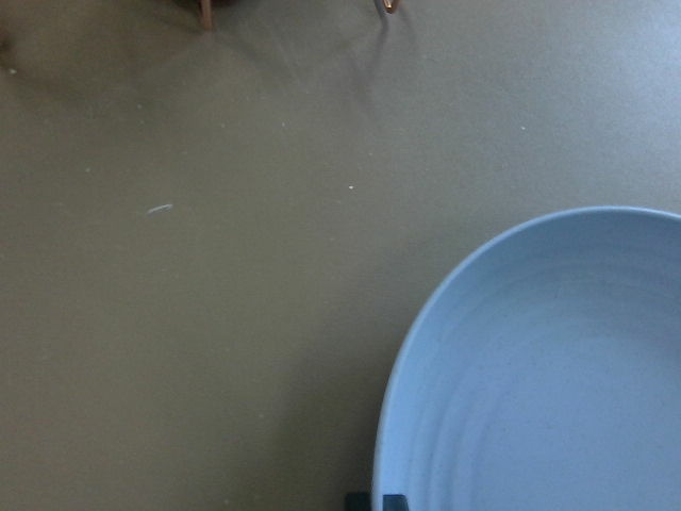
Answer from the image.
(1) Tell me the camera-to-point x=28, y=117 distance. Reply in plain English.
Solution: That's 19.3 cm.
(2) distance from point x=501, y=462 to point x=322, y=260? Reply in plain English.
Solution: It comes to 10.1 cm.
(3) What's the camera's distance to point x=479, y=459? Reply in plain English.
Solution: Roughly 18.0 cm.
